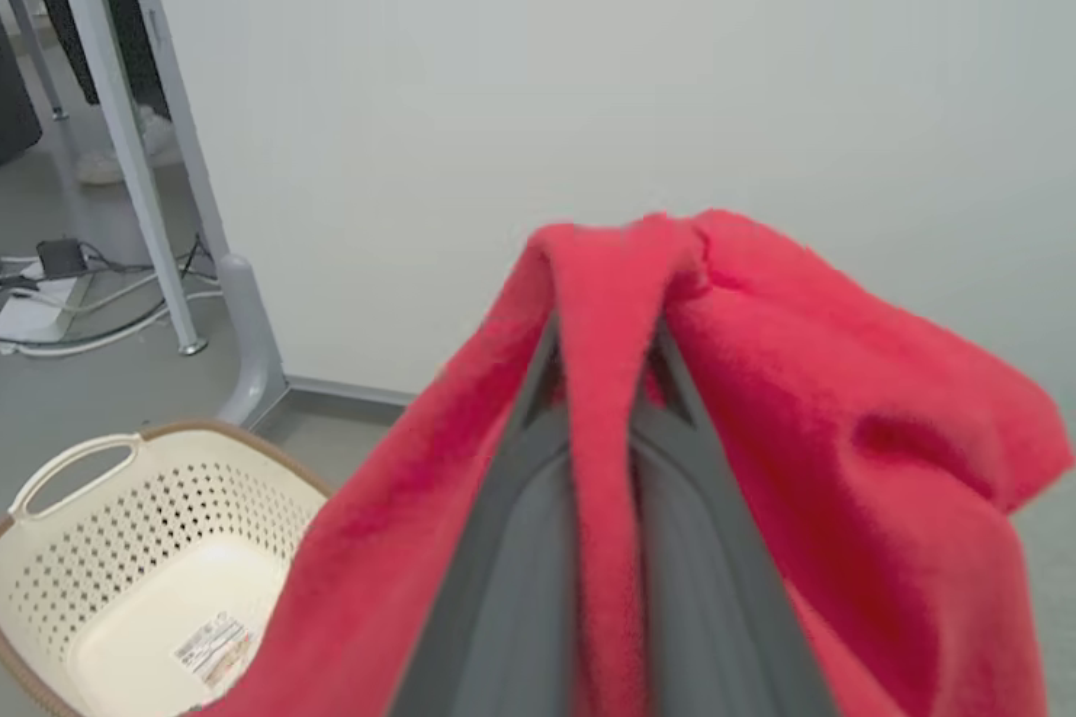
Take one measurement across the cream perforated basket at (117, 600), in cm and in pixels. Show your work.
Real size ≈ 26.8 cm
Edges: (43, 708), (236, 430)
Size in the image = √((236 - 43)² + (708 - 430)²) = 338 px
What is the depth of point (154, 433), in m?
0.71
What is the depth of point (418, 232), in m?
0.75
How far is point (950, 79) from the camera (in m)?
0.57
